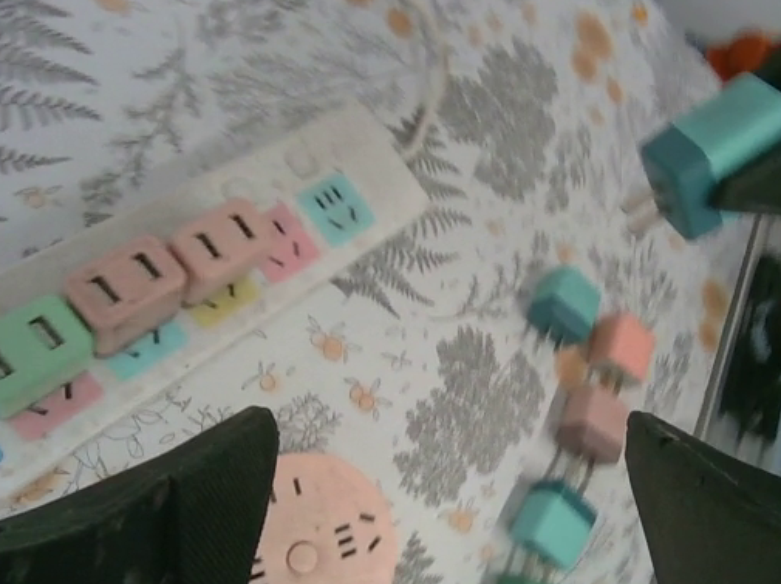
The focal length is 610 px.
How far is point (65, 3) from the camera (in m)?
0.314
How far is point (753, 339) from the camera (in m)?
0.559
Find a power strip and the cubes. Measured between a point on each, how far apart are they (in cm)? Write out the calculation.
Power strip: at (265, 173), depth ≈ 31.9 cm
Cubes: at (582, 422), depth ≈ 40.7 cm
Difference across the image ≈ 23.6 cm
Depth difference = 40.7 - 31.9 = 8.8 cm
Total distance = √(difference across the image² + depth difference²) = √(23.6² + 8.8²) = 25.2 cm
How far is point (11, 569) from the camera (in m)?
0.061
